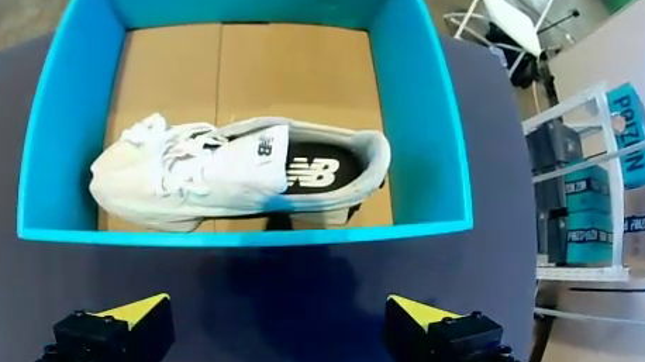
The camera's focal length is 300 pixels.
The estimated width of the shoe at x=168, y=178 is 7.6cm.
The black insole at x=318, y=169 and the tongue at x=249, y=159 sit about 9.3cm from each other.
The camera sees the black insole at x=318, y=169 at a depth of 28.9cm.
